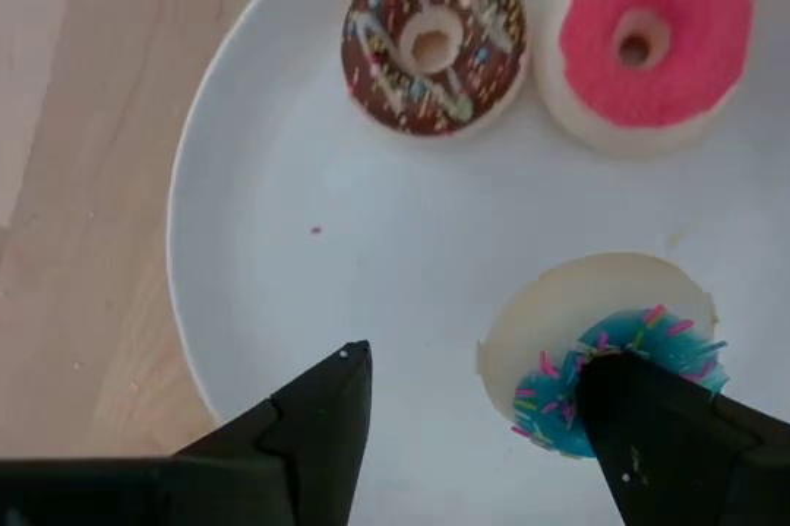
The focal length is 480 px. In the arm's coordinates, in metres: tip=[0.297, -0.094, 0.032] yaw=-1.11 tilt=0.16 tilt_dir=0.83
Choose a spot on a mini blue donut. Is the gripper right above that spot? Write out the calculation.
Mini blue donut: pixel (647, 333)
Spot straight below the gripper: (465, 305)
Offset right in the image ≈ 0.034 m
Offset up in the image ≈ 0.009 m, ignoring height (the point only appears below the landing spot because of the viewpoint)
Image right, in the arm's axes = (cos(yaw), sin(yaw)) = (cos(-1.11), sin(-1.11)) = (0.445, -0.896)
Image up, in the arm's axes = (-sin(yaw), cos(yaw)) = (0.896, 0.445)
Move = offset right × image right + offset up × image up = 0.034 × (0.445, -0.896) + 0.009 × (0.896, 0.445) = (0.023, -0.026) m
Target = tip + move = (0.297, -0.094) + (0.023, -0.026) = (0.320, -0.120) m
Distance to move = √(0.023² + (-0.026)²) = 0.035 m
Lined up (within 0.02 m)? 0.035 ≥ 0.02, so no
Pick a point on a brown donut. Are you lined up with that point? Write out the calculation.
Brown donut: pixel (426, 97)
Spot straight below the gripper: (465, 305)
Offset right in the image ≈ -0.011 m
Offset up in the image ≈ 0.058 m
Image right, in the arm's axes = (cos(yaw), sin(yaw)) = (cos(-1.11), sin(-1.11)) = (0.445, -0.896)
Image up, in the arm's axes = (-sin(yaw), cos(yaw)) = (0.896, 0.445)
Move = offset right × image right + offset up × image up = -0.011 × (0.445, -0.896) + 0.058 × (0.896, 0.445) = (0.047, 0.036) m
Target = tip + move = (0.297, -0.094) + (0.047, 0.036) = (0.344, -0.058) m
Distance to move = √(0.047² + 0.036²) = 0.059 m
Lined up (within 0.02 m)? 0.059 ≥ 0.02, so no
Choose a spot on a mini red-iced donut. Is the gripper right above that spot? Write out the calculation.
Mini red-iced donut: pixel (641, 60)
Spot straight below the gripper: (465, 305)
Offset right in the image ≈ 0.041 m
Offset up in the image ≈ 0.067 m
Image right, in the arm's axes = (cos(yaw), sin(yaw)) = (cos(-1.11), sin(-1.11)) = (0.445, -0.896)
Image up, in the arm's axes = (-sin(yaw), cos(yaw)) = (0.896, 0.445)
Move = offset right × image right + offset up × image up = 0.041 × (0.445, -0.896) + 0.067 × (0.896, 0.445) = (0.078, -0.007) m
Target = tip + move = (0.297, -0.094) + (0.078, -0.007) = (0.375, -0.101) m
Distance to move = √(0.078² + (-0.007)²) = 0.078 m
Lined up (within 0.02 m)? 0.078 ≥ 0.02, so no
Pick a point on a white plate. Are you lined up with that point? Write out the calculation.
White plate: pixel (448, 218)
Spot straight below the gripper: (465, 305)
Offset right in the image ≈ -0.006 m
Offset up in the image ≈ 0.026 m
Image right, in the arm's axes = (cos(yaw), sin(yaw)) = (cos(-1.11), sin(-1.11)) = (0.445, -0.896)
Image up, in the arm's axes = (-sin(yaw), cos(yaw)) = (0.896, 0.445)
Move = offset right × image right + offset up × image up = -0.006 × (0.445, -0.896) + 0.026 × (0.896, 0.445) = (0.021, 0.017) m
Target = tip + move = (0.297, -0.094) + (0.021, 0.017) = (0.318, -0.077) m
Distance to move = √(0.021² + 0.017²) = 0.027 m
Lined up (within 0.02 m)? 0.027 ≥ 0.02, so no
